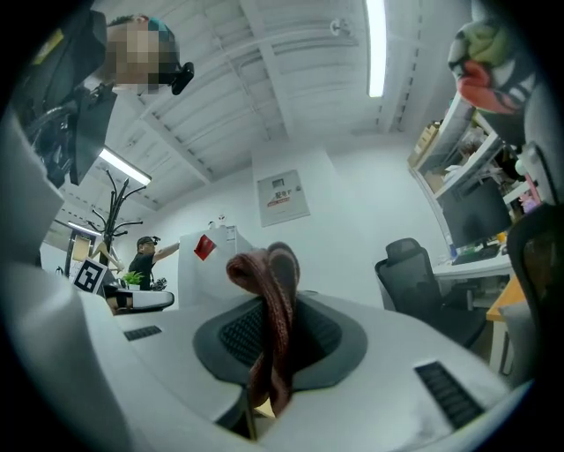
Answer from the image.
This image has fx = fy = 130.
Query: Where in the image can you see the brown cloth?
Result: (270, 318)
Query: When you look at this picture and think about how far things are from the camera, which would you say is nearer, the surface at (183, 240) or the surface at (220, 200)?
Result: the surface at (183, 240)
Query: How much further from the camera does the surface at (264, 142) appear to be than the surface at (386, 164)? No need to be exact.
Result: 0.3 meters
